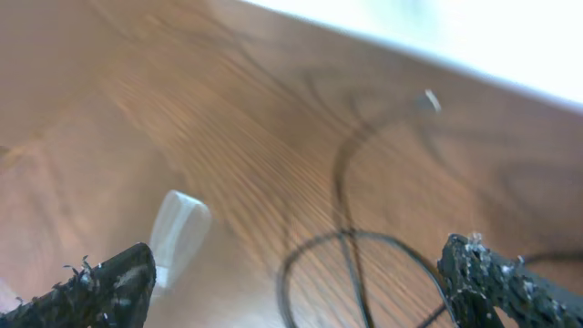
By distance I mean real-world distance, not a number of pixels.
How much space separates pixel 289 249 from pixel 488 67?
1.054 ft

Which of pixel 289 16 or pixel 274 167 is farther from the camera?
pixel 289 16

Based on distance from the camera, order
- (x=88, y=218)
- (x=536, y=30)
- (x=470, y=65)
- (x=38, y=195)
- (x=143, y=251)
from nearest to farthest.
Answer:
(x=143, y=251) → (x=536, y=30) → (x=470, y=65) → (x=88, y=218) → (x=38, y=195)

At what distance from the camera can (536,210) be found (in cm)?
27.8

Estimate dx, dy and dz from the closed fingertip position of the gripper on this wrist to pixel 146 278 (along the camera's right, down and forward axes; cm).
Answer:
(-4.3, 0.0, -0.7)

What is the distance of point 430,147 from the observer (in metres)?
0.344

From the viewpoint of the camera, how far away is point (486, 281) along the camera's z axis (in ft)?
0.236

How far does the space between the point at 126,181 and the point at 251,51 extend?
323 mm

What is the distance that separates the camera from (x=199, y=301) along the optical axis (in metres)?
0.363

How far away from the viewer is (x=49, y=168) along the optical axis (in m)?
0.621

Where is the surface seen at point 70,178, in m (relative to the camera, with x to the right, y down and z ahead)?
(-0.431, 0.030, 0.578)

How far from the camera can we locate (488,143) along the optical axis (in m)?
0.322

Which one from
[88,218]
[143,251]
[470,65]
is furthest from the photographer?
[88,218]

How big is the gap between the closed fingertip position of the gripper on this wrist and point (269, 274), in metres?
0.269

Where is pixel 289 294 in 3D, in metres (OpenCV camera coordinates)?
(0.001, 0.146, 0.327)

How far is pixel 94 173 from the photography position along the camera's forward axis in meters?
0.556

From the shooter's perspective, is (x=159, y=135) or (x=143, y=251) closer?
(x=143, y=251)

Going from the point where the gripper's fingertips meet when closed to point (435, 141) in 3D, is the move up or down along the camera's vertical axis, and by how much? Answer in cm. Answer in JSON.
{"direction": "up", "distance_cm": 5.9}

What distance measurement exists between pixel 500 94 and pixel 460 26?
9.1 centimetres

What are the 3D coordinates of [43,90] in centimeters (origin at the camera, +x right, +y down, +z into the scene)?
(-56.8, -16.7, 67.7)

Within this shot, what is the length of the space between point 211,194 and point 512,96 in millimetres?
399

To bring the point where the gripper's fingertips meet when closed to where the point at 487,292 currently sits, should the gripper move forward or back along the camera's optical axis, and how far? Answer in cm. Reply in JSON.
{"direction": "back", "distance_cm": 2.4}

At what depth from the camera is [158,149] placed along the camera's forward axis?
518mm

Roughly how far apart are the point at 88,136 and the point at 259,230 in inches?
18.84

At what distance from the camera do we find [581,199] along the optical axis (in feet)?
0.887

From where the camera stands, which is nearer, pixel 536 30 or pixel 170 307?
pixel 536 30
